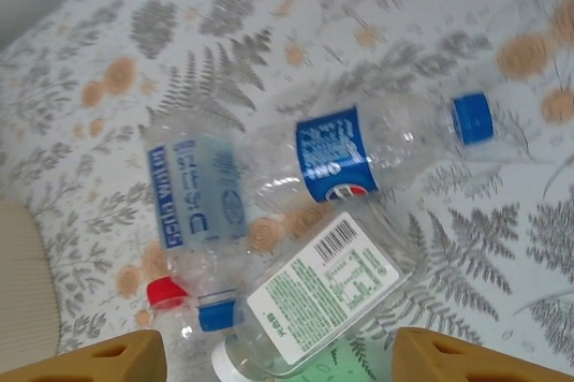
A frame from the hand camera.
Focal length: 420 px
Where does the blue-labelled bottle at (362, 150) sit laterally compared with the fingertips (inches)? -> Looks like 1.9 inches right.
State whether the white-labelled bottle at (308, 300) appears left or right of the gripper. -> Right for the white-labelled bottle at (308, 300).
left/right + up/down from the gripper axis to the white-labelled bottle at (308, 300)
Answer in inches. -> Go 0.8 inches right and 4.2 inches down.
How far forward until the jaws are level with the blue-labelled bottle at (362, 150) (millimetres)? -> Roughly 166 millimetres.
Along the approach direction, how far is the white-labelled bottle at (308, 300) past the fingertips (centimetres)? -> 14.4 centimetres.
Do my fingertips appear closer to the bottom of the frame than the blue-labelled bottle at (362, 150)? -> Yes.
